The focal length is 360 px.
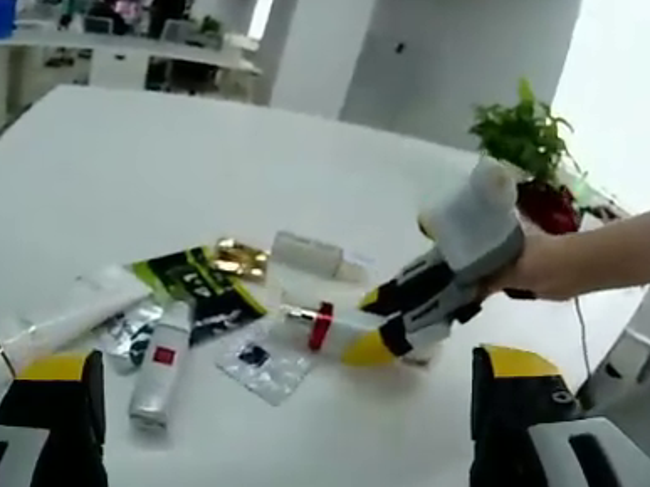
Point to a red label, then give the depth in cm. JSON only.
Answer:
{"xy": [163, 356], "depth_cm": 22.6}

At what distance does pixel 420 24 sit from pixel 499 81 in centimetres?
105.4

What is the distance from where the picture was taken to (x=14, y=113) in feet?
6.065

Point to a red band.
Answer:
[325, 326]

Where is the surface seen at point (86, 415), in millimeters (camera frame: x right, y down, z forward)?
(-57, 45, 66)

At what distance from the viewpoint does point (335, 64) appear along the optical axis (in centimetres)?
273.2

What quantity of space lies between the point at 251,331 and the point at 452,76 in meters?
2.910

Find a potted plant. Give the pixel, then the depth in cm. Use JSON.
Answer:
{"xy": [528, 148], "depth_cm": 89.7}

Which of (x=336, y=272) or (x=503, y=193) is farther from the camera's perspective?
(x=336, y=272)

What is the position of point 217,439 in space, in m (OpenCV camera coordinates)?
(-0.071, 0.142, 0.218)

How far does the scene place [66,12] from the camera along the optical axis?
3.163m

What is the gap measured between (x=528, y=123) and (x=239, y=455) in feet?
3.679

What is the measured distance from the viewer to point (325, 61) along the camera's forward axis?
8.782 feet

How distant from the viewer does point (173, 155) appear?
589 millimetres

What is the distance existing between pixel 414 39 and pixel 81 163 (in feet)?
10.531

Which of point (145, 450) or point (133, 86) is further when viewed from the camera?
point (133, 86)

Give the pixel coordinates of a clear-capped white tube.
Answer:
(314, 254)

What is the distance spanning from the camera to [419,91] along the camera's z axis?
9.450ft

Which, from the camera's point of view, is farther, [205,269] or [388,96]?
[388,96]

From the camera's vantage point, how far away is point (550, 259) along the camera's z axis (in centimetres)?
23.5

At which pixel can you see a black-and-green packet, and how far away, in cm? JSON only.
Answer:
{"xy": [195, 277], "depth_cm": 34.6}

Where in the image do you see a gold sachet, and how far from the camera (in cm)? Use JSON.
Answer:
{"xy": [244, 257], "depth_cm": 40.6}

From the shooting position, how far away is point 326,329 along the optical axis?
0.310 m
